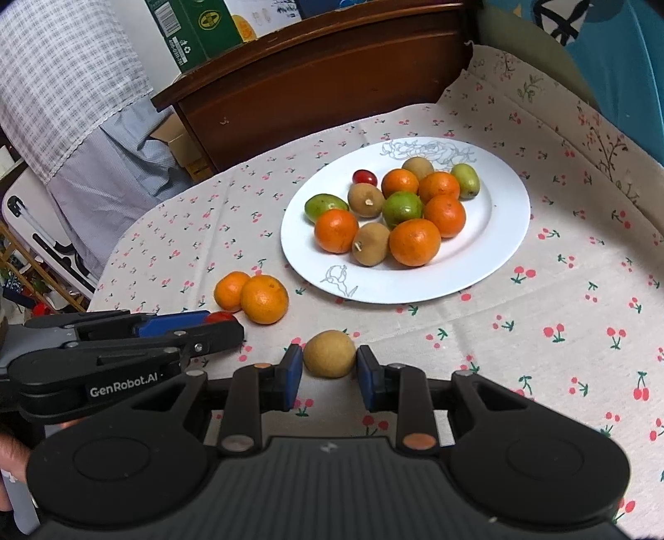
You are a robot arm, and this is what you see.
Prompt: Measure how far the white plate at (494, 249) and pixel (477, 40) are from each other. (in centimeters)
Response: ~33.2 cm

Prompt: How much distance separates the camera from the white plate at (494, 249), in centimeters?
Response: ~17.7 cm

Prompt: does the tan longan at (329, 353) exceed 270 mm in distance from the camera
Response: no

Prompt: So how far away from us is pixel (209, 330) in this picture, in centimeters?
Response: ~16.5 cm

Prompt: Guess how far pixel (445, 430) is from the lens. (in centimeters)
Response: ~12.2 cm

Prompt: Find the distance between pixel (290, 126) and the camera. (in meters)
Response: ~0.419 m

